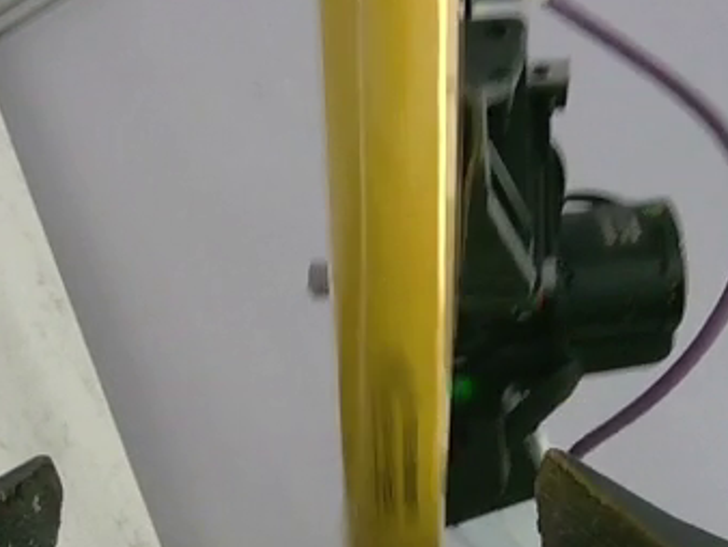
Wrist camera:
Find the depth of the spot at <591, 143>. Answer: Approx. 82.0cm
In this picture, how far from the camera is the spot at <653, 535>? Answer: Approx. 10.4cm
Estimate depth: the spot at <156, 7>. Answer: Approx. 93.0cm
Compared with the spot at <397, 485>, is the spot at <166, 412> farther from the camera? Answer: Yes
